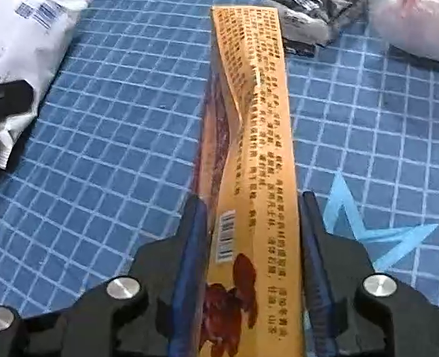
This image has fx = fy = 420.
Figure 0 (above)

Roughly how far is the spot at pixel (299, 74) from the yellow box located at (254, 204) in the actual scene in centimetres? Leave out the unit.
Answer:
11.9
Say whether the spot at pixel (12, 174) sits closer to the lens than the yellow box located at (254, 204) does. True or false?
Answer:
False.
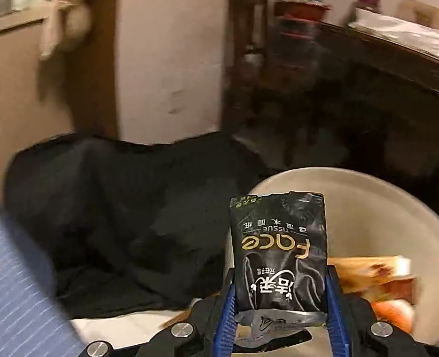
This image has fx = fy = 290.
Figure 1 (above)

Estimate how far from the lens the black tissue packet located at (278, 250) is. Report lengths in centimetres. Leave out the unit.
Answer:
10.7
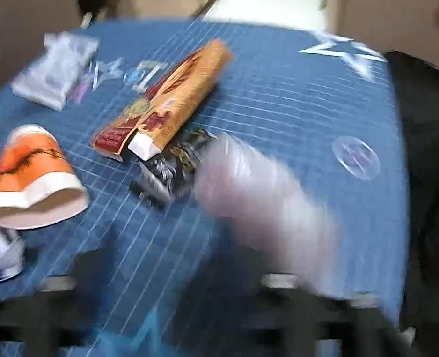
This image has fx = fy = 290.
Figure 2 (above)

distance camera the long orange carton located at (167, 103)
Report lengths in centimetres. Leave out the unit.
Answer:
25.5
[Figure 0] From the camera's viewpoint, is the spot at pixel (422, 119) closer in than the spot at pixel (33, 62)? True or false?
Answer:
True.
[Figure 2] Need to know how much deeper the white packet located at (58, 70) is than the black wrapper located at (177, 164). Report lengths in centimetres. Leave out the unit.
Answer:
9.1
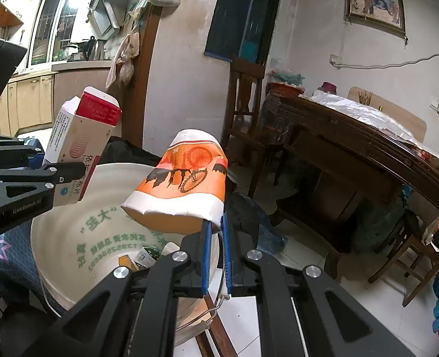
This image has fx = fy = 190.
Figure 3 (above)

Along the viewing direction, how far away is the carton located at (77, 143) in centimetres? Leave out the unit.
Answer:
13.2
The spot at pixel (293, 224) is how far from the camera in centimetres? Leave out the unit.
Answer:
112.9
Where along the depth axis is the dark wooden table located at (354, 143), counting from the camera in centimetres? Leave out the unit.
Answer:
39.1
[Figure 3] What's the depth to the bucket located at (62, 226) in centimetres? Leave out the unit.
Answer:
20.8
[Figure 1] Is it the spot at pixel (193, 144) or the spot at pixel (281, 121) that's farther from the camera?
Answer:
spot at pixel (281, 121)
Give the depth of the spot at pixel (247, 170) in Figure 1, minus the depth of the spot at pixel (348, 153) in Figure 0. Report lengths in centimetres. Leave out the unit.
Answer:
92.7
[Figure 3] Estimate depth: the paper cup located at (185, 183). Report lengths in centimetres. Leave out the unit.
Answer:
13.9
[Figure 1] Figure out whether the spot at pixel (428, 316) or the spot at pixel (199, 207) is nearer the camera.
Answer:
spot at pixel (428, 316)
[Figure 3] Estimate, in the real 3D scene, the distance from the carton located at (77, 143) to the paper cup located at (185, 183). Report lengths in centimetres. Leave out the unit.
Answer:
10.8
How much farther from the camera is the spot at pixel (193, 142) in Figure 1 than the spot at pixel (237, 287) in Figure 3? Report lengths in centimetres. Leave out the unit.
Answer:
114.1
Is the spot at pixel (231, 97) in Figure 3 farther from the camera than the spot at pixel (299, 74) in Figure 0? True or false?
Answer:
True.
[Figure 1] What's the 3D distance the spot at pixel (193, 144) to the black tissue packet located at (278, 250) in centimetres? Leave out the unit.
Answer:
110.8
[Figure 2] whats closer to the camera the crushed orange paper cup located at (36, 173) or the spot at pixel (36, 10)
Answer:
crushed orange paper cup located at (36, 173)
